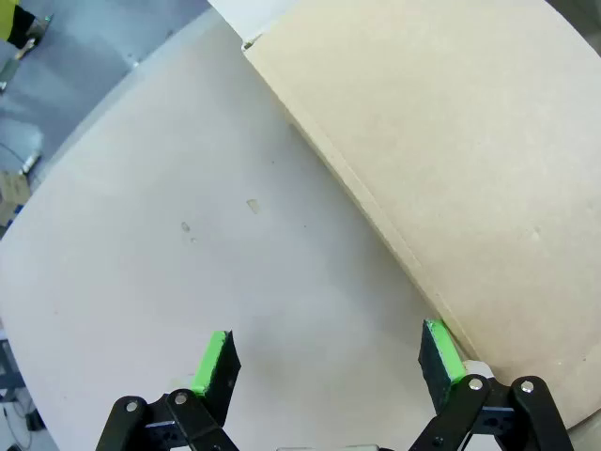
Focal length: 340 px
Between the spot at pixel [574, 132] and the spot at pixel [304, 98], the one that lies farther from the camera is the spot at pixel [304, 98].
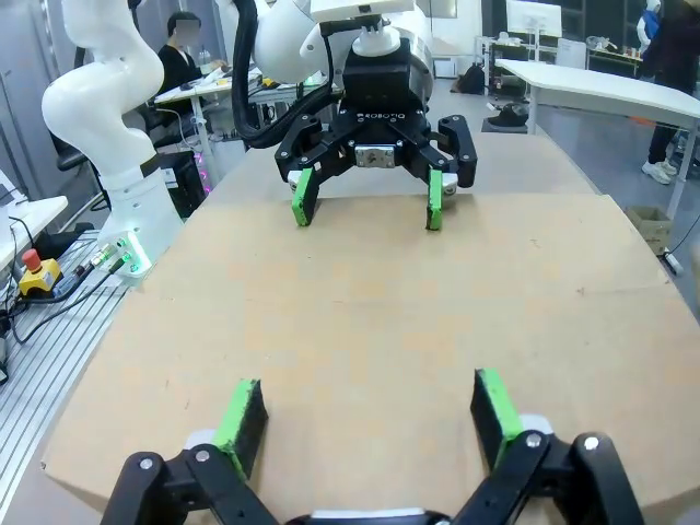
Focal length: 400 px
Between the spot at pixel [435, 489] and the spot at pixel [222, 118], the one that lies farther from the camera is the spot at pixel [222, 118].
